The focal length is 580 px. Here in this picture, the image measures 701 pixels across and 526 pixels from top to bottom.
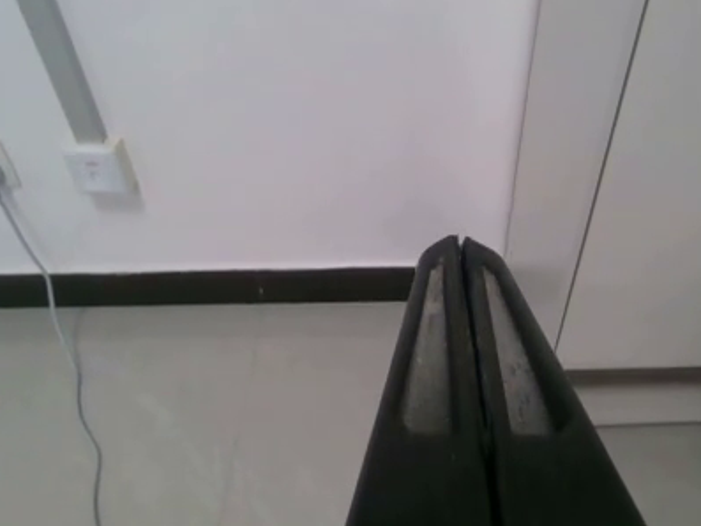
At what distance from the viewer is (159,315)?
0.69 m

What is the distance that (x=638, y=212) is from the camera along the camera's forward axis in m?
0.39

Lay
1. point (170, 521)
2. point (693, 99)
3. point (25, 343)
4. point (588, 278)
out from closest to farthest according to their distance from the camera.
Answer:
point (693, 99), point (588, 278), point (170, 521), point (25, 343)

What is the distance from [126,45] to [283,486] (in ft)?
1.39

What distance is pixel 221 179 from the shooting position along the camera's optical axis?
603 millimetres

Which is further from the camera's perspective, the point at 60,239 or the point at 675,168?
the point at 60,239

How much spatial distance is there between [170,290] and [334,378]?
0.22m

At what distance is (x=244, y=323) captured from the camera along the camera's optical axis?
680mm

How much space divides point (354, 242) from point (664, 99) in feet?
1.22

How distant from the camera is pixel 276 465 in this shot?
0.56 meters

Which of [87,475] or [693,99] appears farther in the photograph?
[87,475]

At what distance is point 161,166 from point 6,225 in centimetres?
18.6

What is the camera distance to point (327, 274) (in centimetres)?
66.7

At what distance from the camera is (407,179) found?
0.60 m

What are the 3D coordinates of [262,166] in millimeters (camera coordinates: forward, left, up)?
(594, 88, 96)

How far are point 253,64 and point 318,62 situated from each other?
0.06 metres

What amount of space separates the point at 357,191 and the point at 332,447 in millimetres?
262

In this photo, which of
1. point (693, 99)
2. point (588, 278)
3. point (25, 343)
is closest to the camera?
point (693, 99)

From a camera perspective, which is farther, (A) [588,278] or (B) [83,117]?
(B) [83,117]

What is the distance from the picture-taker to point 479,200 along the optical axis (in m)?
0.61

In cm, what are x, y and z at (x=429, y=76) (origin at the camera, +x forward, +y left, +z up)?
(53.2, -7.4, 17.2)

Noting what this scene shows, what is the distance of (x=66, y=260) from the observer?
26.26 inches

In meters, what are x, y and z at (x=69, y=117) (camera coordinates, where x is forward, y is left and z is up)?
(0.555, 0.254, 0.132)
